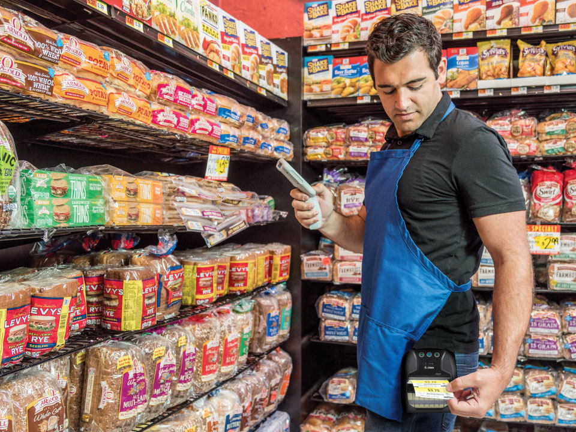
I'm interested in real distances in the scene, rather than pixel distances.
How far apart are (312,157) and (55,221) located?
211cm

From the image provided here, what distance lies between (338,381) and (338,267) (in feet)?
2.55

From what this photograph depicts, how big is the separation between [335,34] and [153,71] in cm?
162

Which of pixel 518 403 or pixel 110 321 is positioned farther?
pixel 518 403

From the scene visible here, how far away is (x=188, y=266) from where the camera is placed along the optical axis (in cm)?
242

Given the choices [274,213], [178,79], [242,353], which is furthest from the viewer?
[274,213]

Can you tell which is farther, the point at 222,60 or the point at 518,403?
the point at 518,403

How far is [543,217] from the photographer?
309 cm

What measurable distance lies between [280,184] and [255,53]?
0.87 metres

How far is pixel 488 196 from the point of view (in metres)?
1.47

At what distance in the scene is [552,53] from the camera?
3068 mm

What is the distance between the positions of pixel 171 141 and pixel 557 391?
2757mm

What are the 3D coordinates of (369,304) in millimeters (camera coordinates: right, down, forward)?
(292, 315, 1769)

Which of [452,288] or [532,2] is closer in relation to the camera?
[452,288]

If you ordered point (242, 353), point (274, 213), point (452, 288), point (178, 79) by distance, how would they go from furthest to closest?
point (274, 213) → point (242, 353) → point (178, 79) → point (452, 288)

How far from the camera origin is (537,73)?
3.02 metres

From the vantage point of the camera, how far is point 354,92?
11.0ft

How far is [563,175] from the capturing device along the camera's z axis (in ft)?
10.2

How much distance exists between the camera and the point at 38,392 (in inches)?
60.2

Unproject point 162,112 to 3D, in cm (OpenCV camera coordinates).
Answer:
(-53, -43, 208)

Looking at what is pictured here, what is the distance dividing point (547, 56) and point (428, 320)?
89.8 inches

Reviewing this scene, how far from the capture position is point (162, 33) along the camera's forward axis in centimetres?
214

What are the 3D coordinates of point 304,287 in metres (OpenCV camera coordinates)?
(0.12, 0.50, 3.49)
